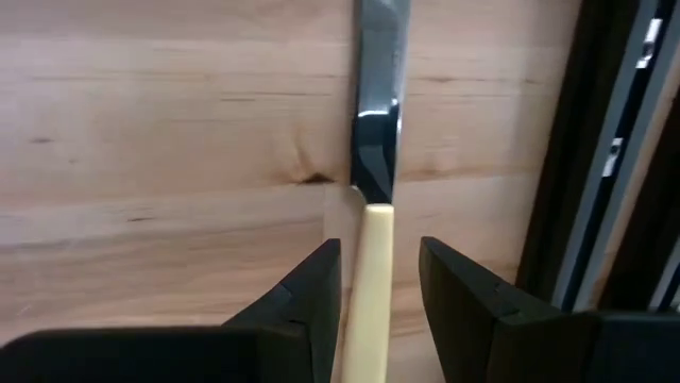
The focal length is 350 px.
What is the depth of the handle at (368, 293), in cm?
14.2
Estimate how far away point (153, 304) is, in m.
0.123
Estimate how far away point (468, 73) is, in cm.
11.8
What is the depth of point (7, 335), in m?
0.115
